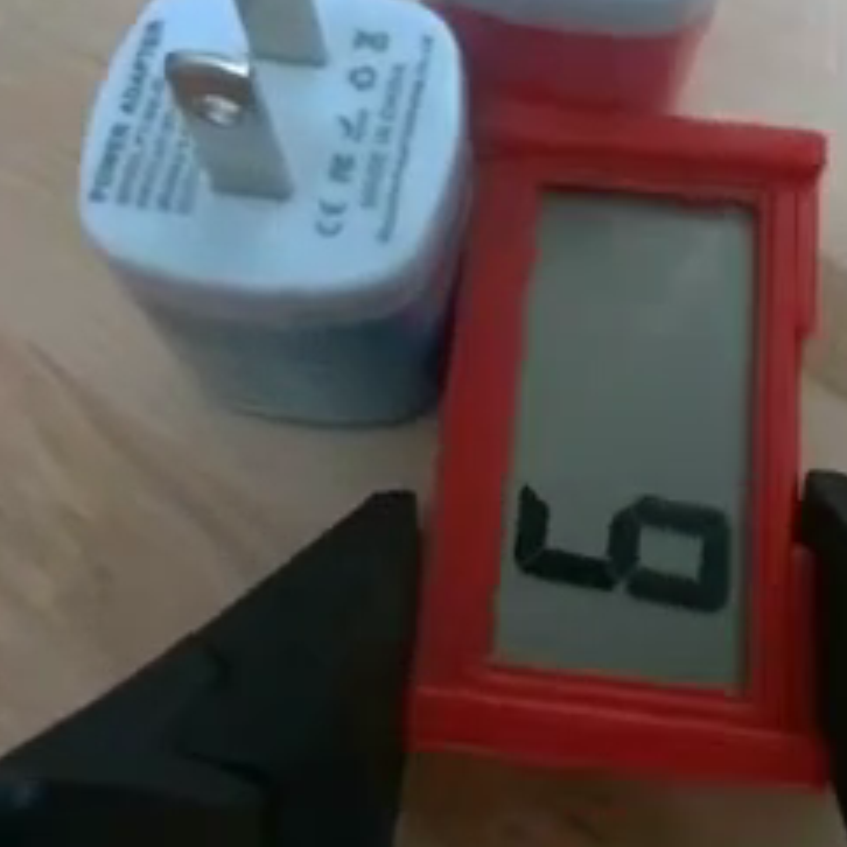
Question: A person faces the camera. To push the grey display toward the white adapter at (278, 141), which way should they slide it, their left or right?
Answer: right

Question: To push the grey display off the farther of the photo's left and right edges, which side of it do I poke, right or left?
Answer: right

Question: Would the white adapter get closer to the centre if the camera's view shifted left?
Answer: yes

